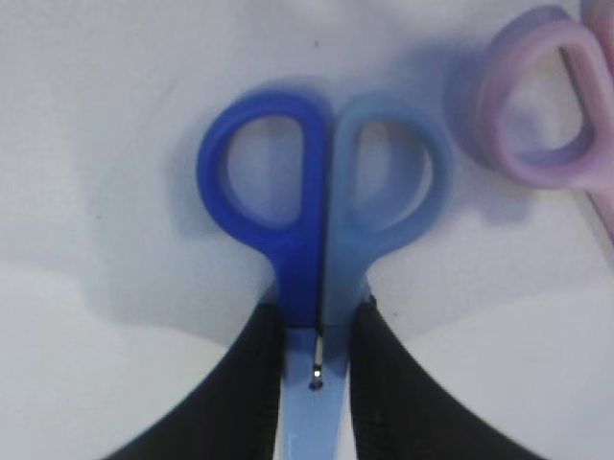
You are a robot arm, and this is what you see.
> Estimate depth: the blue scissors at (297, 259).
From the viewpoint of this photo, the blue scissors at (297, 259) is 0.107 m away.
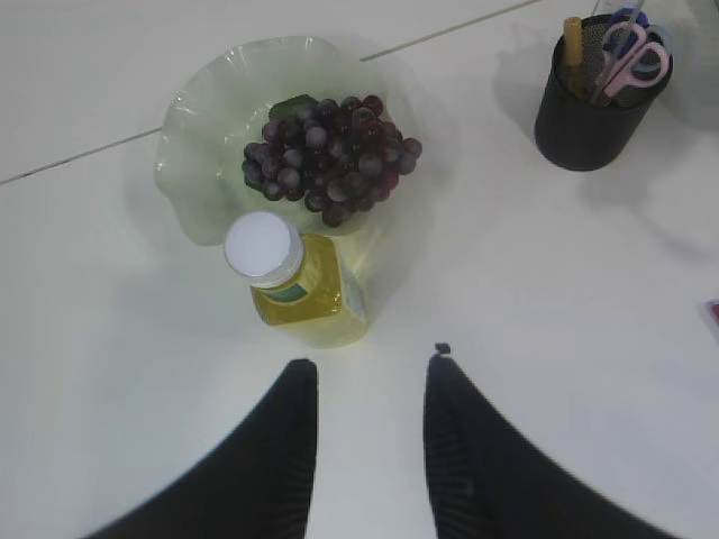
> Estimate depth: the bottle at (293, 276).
From the viewpoint of this photo, the bottle at (293, 276) is 0.316 m away.
